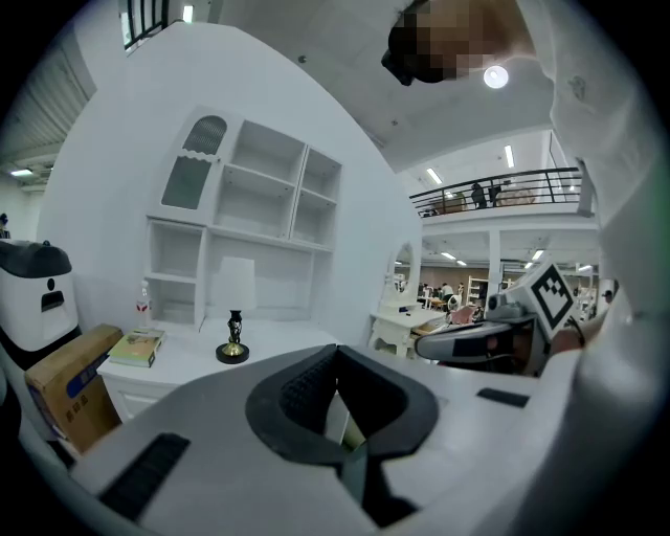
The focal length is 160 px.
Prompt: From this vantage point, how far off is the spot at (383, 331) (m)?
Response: Seen from the camera, the spot at (383, 331) lies at a depth of 1.455 meters.

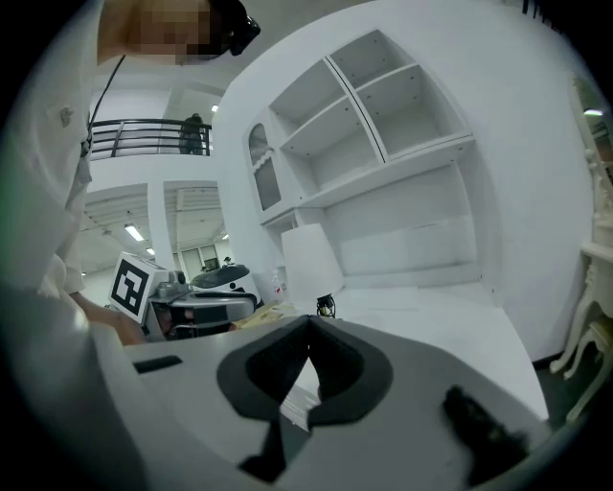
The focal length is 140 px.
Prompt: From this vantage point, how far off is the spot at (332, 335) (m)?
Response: Seen from the camera, the spot at (332, 335) lies at a depth of 0.079 meters.

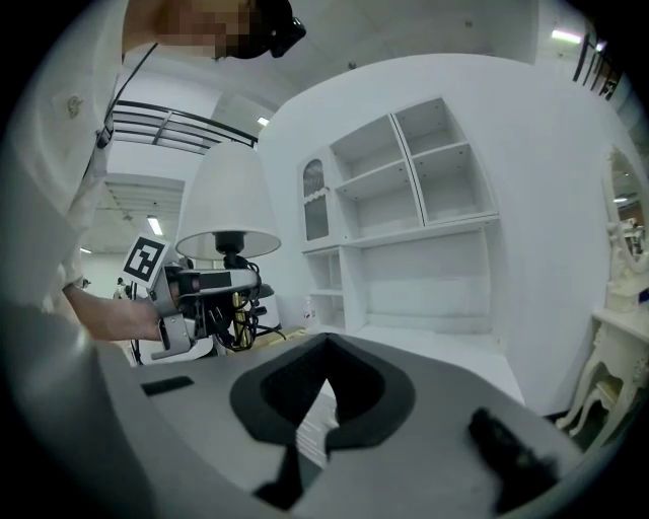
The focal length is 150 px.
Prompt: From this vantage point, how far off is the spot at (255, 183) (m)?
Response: Seen from the camera, the spot at (255, 183) lies at a depth of 0.200 meters.

